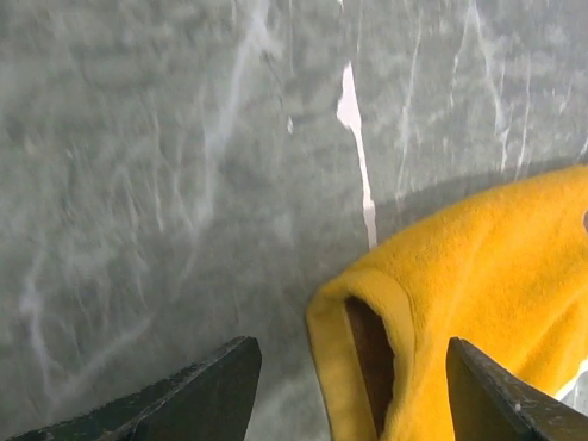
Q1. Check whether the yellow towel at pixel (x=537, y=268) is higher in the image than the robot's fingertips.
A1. Yes.

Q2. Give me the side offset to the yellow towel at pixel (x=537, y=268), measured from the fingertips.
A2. Something like 8.6 cm to the right.

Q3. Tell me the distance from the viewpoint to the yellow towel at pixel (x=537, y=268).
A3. The yellow towel at pixel (x=537, y=268) sits about 24.4 cm away.

